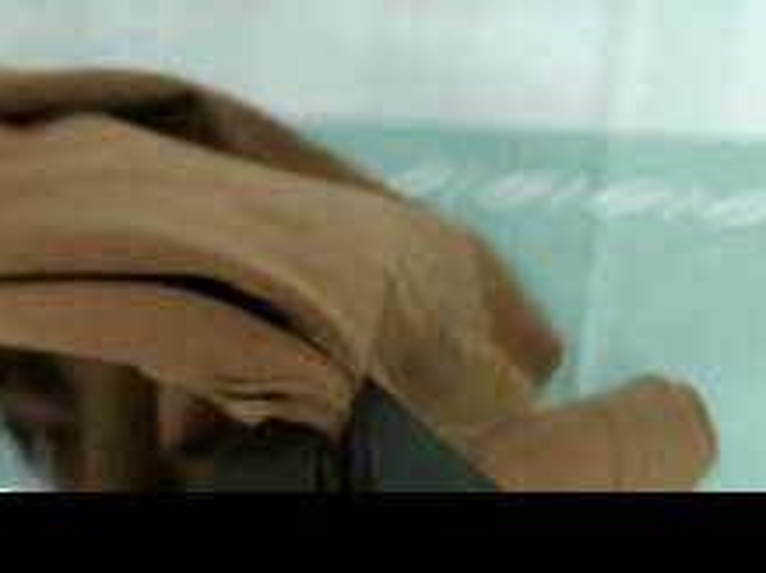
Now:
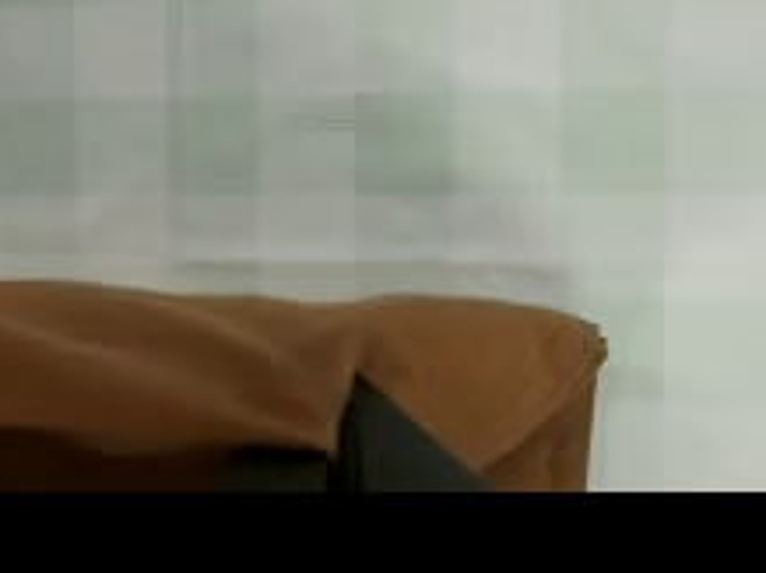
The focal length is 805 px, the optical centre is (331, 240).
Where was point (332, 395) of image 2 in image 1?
on the gripper
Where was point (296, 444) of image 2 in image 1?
on the gripper
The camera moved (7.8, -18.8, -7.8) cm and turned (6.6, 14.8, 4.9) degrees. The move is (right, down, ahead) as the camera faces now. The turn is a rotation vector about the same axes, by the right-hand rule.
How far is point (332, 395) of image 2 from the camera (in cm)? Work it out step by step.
Same point in image 1: it moves with the camera, so can't triangulate
Estimated depth ≈ 18.1 cm
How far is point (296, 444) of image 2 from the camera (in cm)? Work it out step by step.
Same point in image 1: it moves with the camera, so can't triangulate
Estimated depth ≈ 15.0 cm
